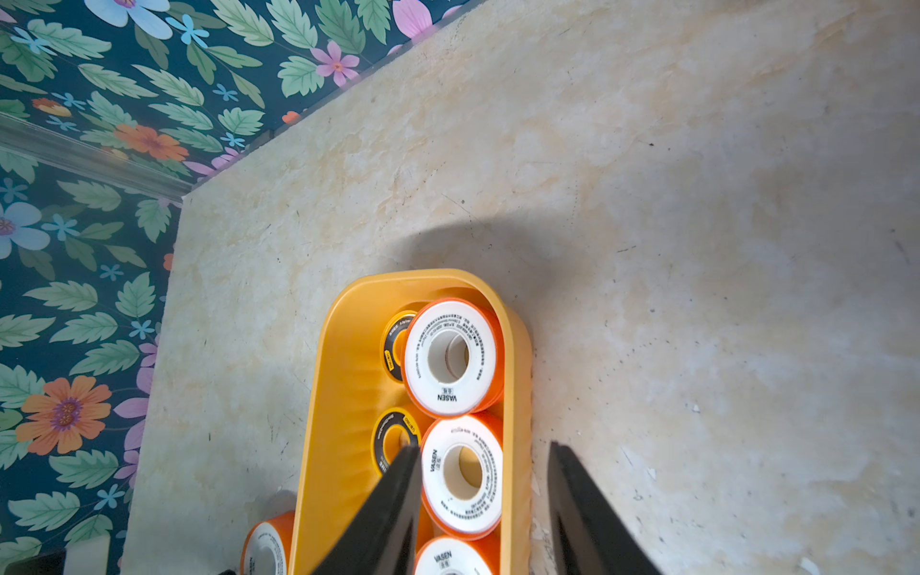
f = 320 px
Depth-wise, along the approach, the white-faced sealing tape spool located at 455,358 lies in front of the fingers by 11 cm.
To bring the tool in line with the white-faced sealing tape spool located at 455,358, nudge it left.
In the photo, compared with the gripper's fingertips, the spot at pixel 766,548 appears lower.
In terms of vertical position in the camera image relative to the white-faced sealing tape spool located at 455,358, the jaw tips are further down.
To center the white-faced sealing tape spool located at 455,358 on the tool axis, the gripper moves 1 cm left and 5 cm down.
